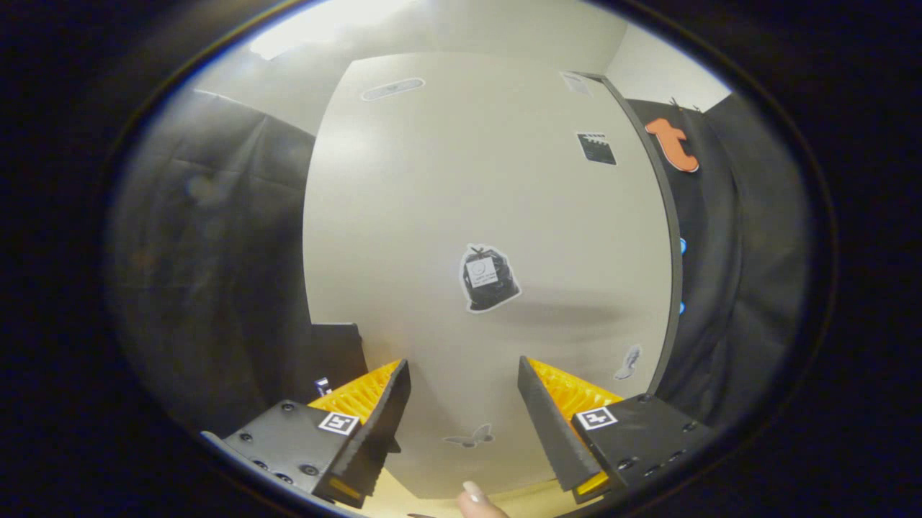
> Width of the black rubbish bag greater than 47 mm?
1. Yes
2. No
2
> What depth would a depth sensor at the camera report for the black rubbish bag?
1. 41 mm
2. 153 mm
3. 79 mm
2
